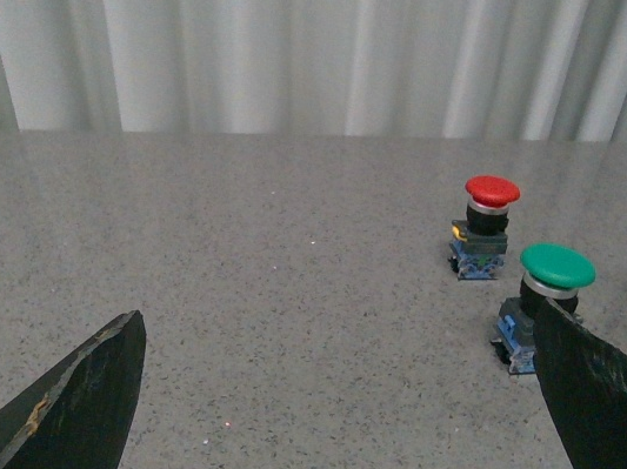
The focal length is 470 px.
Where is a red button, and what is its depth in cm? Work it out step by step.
Pixel: (493, 192)
Edges: (467, 191), (519, 191)
Size in the image = 519 - 467 = 52 px
Actual size ≈ 3.6 cm
Depth = focal length · actual size / size in the image = 470 · 3.6 / 52 = 32.5 cm
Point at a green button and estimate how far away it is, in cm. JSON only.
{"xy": [559, 266], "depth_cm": 26.2}
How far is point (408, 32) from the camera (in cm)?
61.5
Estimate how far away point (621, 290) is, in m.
0.364
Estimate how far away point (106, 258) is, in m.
0.396
